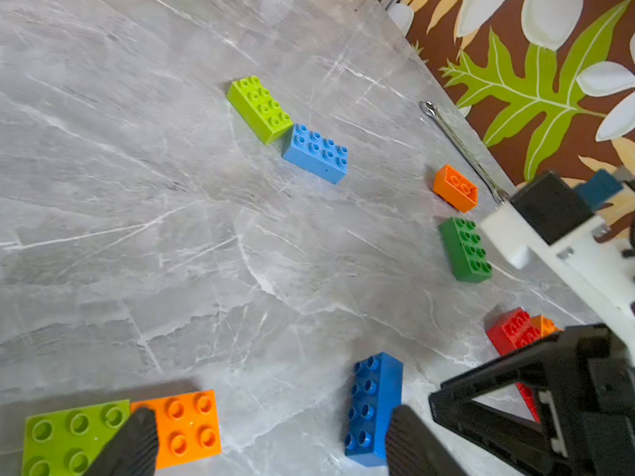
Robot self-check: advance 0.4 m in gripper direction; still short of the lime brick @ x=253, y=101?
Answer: No.
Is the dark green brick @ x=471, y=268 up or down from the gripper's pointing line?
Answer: In the gripper's own frame, pointing straight at the dark green brick @ x=471, y=268 requires the gripper to move down.
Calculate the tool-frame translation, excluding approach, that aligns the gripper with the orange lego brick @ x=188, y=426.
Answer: To line the gripper up with the orange lego brick @ x=188, y=426 in its own frame, it should move 0.046 m left and 0.109 m down.
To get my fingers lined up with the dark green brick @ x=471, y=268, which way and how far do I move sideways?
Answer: Approximately 0.206 m right.
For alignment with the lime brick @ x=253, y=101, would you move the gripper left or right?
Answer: Hmm, left.
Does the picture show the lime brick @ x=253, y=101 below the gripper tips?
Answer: No.
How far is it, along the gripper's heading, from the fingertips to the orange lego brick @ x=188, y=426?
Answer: Something like 0.079 m.
